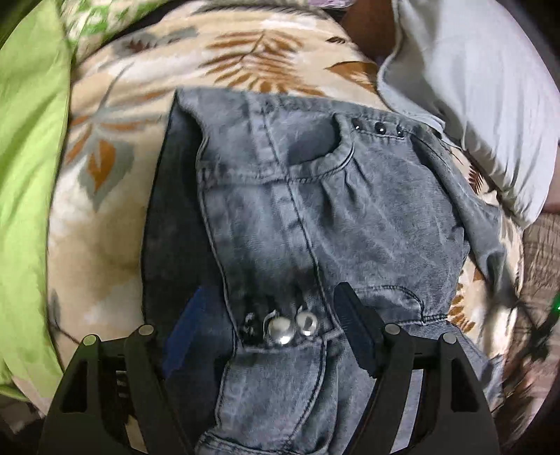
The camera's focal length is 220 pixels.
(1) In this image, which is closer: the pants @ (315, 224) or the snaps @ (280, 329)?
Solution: snaps
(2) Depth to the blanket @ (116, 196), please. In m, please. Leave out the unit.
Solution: 0.128
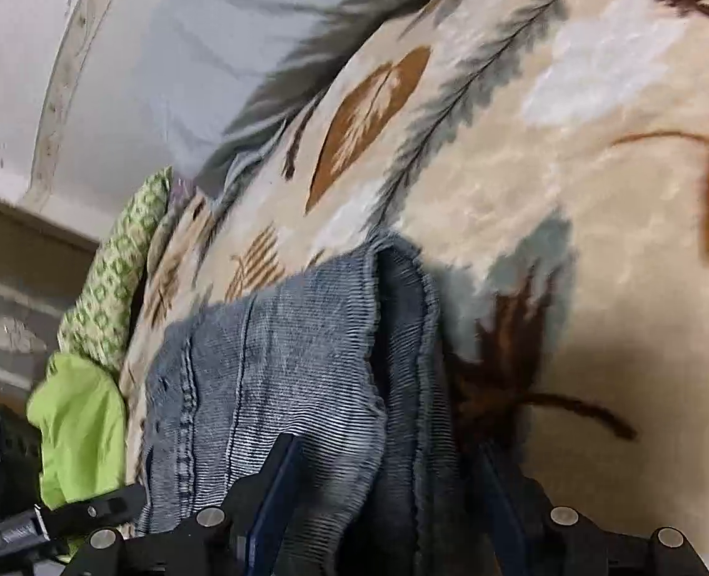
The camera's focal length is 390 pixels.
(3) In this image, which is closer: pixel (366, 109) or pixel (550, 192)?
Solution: pixel (550, 192)
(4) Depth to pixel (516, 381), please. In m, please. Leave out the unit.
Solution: 0.115
